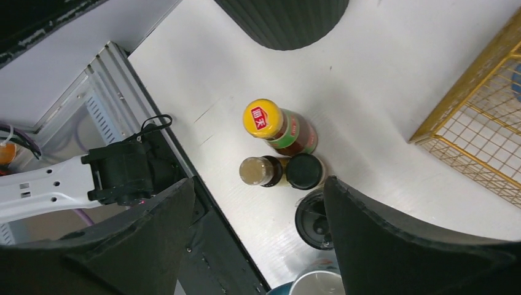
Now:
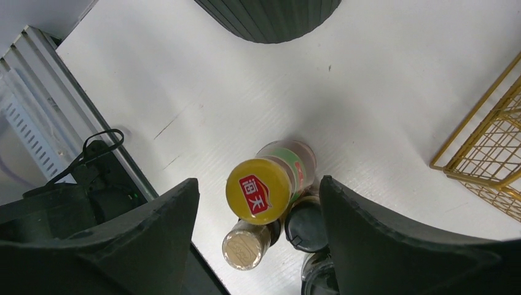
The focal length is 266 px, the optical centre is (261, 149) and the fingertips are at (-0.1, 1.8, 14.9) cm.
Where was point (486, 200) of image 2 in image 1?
[457, 169]
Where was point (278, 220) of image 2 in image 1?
[279, 163]
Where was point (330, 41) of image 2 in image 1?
[331, 48]
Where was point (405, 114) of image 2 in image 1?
[389, 102]
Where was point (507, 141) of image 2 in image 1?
[471, 123]
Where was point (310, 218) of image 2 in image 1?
[304, 163]
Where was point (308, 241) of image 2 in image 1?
[302, 181]
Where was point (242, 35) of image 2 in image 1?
[265, 44]
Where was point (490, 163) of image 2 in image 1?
[459, 141]
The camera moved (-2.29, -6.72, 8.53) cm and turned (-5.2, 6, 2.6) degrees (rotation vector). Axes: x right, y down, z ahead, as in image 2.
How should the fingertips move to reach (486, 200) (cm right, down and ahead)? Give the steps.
In image 1: (457, 169)
Lens distortion: small
Corrected for the turn = (457, 169) rotated by (5.2, -6, -2.6) degrees = (417, 137)
Parallax in x = 417 - 486 = -69 px
Pixels from centre = 417 - 261 = 156 px
Depth = (focal length * move right - pixels from centre * move ahead) / parallax = (266 * (-2.29) - 156 * 8.53) / (-69) = (-609.14 - 1330.68) / (-69) = -1939.82 / (-69) = 28.1 cm
Right of the camera ≈ 24.2 cm
Down from the camera ≈ 5.4 cm
From the fingertips = (right, down, depth) - fingertips = (24.2, 5.4, 28.1) - (-0.1, 1.8, 14.9) = (24.3, 3.6, 13.2) cm
Would the fingertips close on that exact spot? no
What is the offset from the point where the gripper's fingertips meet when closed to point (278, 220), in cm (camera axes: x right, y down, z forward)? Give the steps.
In image 1: (279, 163)
Lens distortion: small
Corrected for the turn = (279, 163) rotated by (5.2, -6, -2.6) degrees = (251, 139)
Parallax in y = 139 - 220 = -81 px
Pixels from centre = 139 - 149 = -10 px
Depth = (focal length * move down - pixels from centre * move ahead) / parallax = (266 * (-6.72) - (-10) * 8.53) / (-81) = (-1787.52 - (-85.3)) / (-81) = -1702.22 / (-81) = 21.0 cm
Right of the camera = (x - centre x) * depth / focal length = (278 - 261) * 21.0 / 266 = 1.3 cm
Down from the camera = (y - centre y) * depth / focal length = (220 - 149) * 21.0 / 266 = 5.6 cm
From the fingertips = (right, down, depth) - fingertips = (1.3, 5.6, 21.0) - (-0.1, 1.8, 14.9) = (1.4, 3.8, 6.1) cm
Would the fingertips close on that exact spot? no
